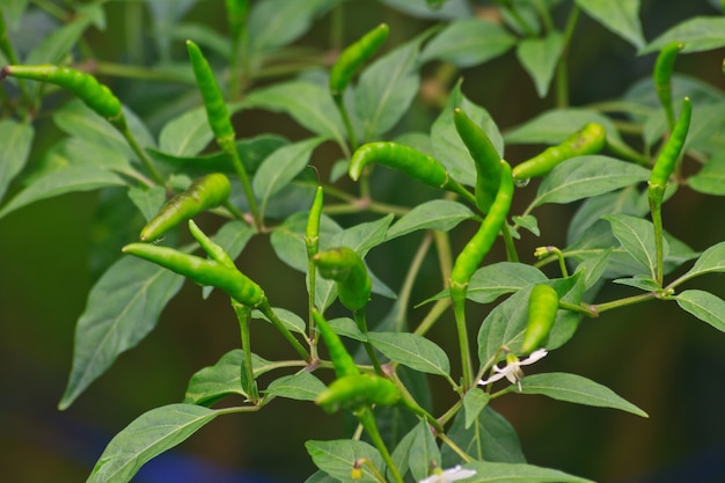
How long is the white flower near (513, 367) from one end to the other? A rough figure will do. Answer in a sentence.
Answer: Measured end to end, the white flower near (513, 367) is approximately 19 millimetres.
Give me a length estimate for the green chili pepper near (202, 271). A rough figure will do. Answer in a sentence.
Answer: The span of the green chili pepper near (202, 271) along its longest direction is 36 millimetres.
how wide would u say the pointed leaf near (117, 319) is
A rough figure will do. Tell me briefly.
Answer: Width-wise, the pointed leaf near (117, 319) comes in at 23 millimetres.
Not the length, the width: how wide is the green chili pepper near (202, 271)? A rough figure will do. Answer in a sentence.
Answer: A gripper closing on the green chili pepper near (202, 271) needs an opening of about 7 millimetres.
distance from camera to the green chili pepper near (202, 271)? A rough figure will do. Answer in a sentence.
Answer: Looking through the camera, the green chili pepper near (202, 271) is about 343 millimetres away.
